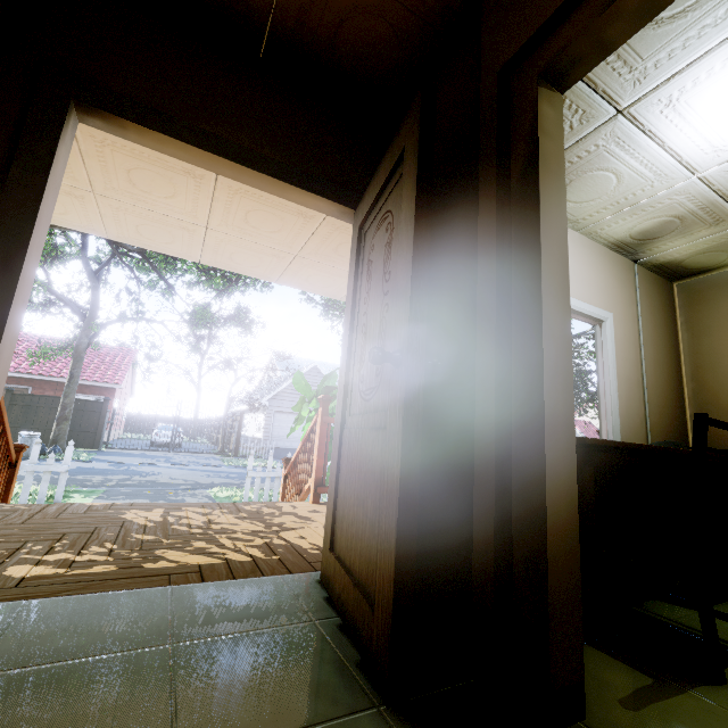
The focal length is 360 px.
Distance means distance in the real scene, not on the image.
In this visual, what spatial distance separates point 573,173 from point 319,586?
3.25 metres

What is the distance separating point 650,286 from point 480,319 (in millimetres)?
3820

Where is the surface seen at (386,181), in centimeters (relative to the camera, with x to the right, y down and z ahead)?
(11, -87, 174)

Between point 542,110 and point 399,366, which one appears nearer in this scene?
point 399,366

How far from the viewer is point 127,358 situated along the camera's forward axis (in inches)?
1045

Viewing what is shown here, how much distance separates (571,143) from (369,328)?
6.78 feet

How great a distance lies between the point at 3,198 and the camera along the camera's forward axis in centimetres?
148

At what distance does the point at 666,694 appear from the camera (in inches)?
45.6

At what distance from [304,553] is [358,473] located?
1042 mm

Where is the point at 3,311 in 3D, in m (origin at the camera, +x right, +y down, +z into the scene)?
(-1.41, -0.21, 1.43)

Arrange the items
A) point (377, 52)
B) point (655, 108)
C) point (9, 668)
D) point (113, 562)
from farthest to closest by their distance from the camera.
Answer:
point (655, 108)
point (377, 52)
point (113, 562)
point (9, 668)

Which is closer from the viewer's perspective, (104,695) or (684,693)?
(104,695)

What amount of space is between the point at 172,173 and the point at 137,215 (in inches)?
39.2

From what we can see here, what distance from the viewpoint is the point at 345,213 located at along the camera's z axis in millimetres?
2320

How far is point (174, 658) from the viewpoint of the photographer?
1.14 metres

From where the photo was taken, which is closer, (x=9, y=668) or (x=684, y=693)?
(x=9, y=668)

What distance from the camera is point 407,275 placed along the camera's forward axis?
129 cm

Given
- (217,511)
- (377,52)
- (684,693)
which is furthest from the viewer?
(217,511)

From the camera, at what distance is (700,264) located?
385 centimetres

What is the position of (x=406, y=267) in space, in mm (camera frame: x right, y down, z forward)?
(153, -346, 1309)

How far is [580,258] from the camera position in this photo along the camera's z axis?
3.43 metres

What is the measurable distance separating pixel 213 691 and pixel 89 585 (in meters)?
0.97

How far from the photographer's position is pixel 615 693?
3.75 ft
